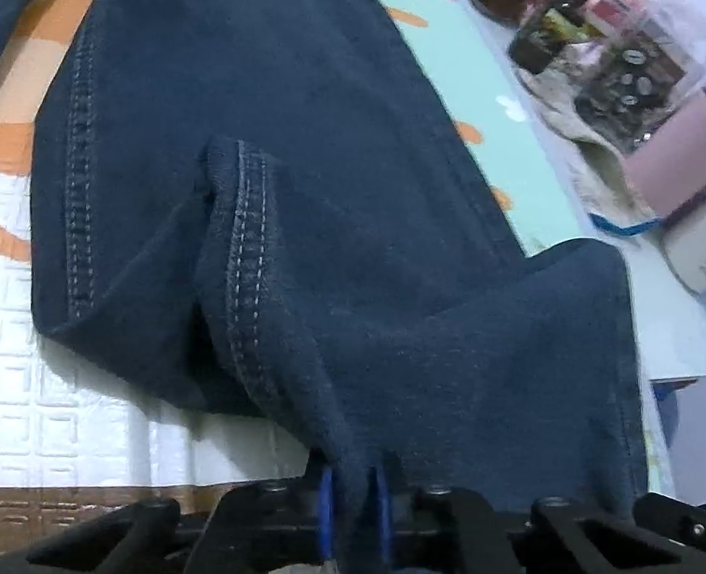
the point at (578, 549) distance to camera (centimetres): 7.1
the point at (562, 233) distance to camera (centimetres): 36.7
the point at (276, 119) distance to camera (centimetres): 27.7
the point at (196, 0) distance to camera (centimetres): 29.9
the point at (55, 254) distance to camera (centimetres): 18.3
